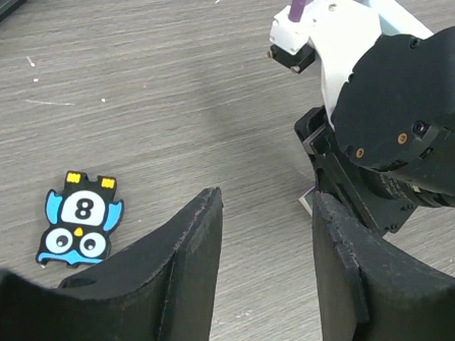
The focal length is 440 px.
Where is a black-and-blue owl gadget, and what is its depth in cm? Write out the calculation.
Pixel: (82, 209)
Edge pixels: (46, 215), (115, 227)
Apparent size = √((115 − 46)² + (227 − 215)²) = 70 px
True size ≈ 4.9 cm
Distance = focal length × true size ÷ apparent size = 440 × 4.9 ÷ 70 = 30.8 cm
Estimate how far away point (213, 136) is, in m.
0.387
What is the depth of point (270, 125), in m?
0.406
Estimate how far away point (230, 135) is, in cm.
39.2
